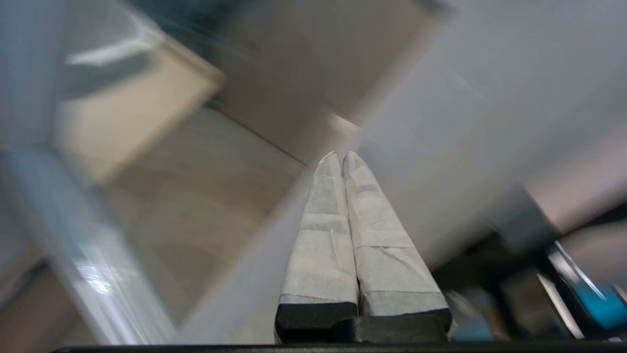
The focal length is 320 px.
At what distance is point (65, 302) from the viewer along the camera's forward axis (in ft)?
2.501

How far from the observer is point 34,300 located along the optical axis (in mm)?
724

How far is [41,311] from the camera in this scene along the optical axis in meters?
0.723

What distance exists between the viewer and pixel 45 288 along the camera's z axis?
751mm

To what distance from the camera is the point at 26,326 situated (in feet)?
2.264
